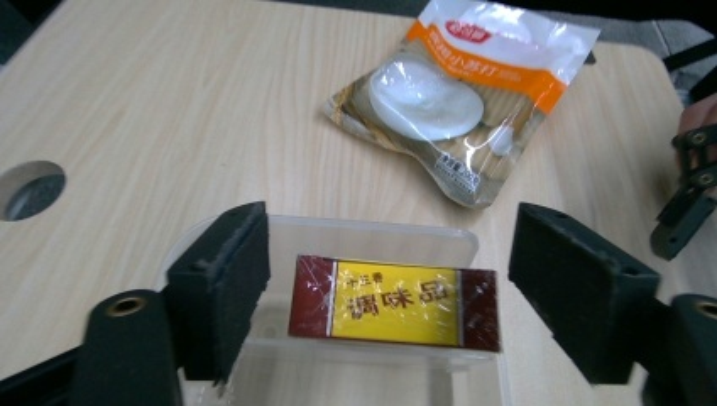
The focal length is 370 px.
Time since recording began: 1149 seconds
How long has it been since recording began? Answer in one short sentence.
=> It has been 1149 seconds since recording began.
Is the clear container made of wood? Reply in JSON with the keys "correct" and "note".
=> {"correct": false, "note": "The container is see-through and looks like plastic; it is the table that has a wood-grain surface."}
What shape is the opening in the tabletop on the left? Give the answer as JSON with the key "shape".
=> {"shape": "round"}
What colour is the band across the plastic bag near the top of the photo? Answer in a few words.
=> Bright orange.
Tell me how far into the scene the spot at (x=48, y=285) sits, measured from the camera. (Unit: cm)
=> 22.5
